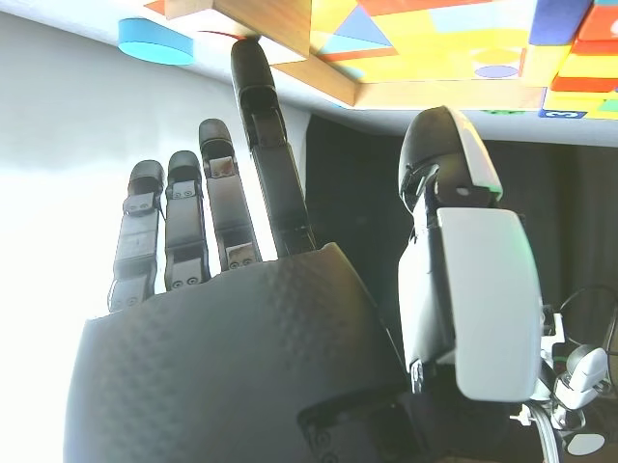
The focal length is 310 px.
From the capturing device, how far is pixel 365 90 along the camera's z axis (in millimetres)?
312

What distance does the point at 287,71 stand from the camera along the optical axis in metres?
0.223

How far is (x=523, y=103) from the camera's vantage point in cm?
24.9
